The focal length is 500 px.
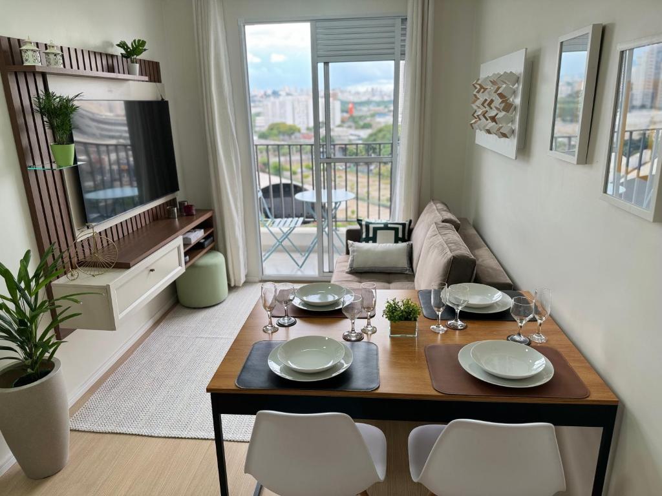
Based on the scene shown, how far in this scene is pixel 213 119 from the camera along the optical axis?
4.06m

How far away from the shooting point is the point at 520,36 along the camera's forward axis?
275 centimetres

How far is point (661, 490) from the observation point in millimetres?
1418

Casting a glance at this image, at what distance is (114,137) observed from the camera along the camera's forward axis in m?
3.11

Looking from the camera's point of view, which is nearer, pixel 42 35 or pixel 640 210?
pixel 640 210

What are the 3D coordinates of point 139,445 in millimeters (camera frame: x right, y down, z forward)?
(-975, 1011, 2535)

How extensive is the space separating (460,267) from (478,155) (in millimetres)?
1552

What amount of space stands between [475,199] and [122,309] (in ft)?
8.63

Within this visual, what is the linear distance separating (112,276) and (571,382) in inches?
89.5

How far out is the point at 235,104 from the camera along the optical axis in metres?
4.17

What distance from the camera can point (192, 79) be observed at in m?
4.12

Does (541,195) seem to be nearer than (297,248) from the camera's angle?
Yes

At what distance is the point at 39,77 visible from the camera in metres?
2.54

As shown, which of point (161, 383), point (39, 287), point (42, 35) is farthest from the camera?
point (161, 383)

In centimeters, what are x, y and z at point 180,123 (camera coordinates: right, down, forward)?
(-128, -106, 424)

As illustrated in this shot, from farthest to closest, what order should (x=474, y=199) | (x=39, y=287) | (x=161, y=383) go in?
(x=474, y=199) → (x=161, y=383) → (x=39, y=287)

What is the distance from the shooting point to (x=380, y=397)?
1685 millimetres

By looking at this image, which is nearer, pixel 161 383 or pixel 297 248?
pixel 161 383

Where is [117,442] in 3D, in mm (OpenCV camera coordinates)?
(-1102, 1005, 2562)

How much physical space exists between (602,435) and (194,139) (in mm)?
3686

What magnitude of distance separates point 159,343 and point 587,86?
3064mm

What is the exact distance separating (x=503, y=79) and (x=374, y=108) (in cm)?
155

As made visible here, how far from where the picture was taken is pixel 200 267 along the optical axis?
4000 millimetres
